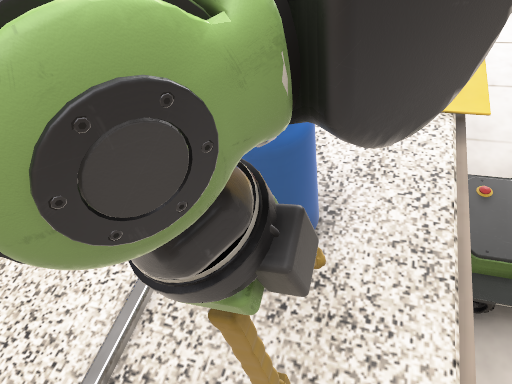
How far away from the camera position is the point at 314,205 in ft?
1.335

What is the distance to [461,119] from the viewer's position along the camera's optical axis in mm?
581

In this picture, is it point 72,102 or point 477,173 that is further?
point 477,173

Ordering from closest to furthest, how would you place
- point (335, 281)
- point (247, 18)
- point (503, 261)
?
point (247, 18)
point (335, 281)
point (503, 261)

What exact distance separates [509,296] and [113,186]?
132.0cm

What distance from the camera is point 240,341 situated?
216 millimetres

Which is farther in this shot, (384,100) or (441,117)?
(441,117)

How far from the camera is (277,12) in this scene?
3.69 inches

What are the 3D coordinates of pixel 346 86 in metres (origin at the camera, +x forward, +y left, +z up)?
(0.107, -0.025, 0.029)

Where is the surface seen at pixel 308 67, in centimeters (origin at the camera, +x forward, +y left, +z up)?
(10.8, -1.4, 3.4)

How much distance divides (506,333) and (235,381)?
3.897 ft

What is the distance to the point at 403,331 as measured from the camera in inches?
13.98

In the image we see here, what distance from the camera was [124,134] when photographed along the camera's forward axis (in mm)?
81

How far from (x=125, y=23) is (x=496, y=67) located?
2448 millimetres

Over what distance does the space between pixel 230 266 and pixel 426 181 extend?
0.378 m

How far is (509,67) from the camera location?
2046mm

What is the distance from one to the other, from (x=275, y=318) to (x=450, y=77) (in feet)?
0.969

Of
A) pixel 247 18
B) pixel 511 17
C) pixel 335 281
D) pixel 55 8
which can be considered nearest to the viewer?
pixel 55 8

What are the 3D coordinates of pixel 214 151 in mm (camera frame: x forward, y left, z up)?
(99, 10, 10)

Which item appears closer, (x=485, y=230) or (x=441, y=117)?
(x=441, y=117)

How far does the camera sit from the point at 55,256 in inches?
3.63

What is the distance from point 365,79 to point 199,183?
2.16 inches

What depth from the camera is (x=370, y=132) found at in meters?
0.128
